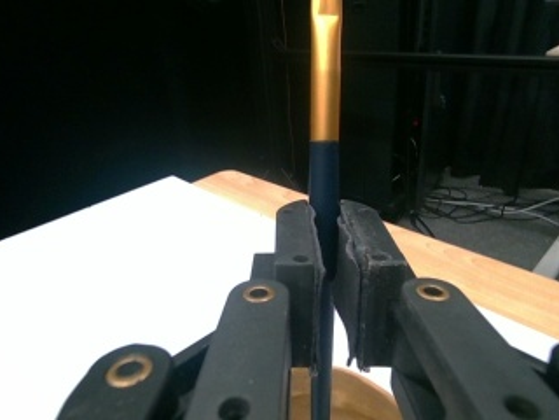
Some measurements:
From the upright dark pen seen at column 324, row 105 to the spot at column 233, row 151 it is 1.28 m.
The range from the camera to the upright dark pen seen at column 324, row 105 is 0.09 m.
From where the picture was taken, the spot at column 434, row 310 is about 0.06 m away.
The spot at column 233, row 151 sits 1.34 m from the camera.
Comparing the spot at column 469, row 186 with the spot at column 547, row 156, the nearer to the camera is the spot at column 547, row 156.
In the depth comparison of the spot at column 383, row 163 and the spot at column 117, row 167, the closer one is the spot at column 117, row 167.
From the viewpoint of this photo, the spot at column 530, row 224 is 1.61 m away.
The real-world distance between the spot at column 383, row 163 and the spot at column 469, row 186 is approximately 0.70 m.
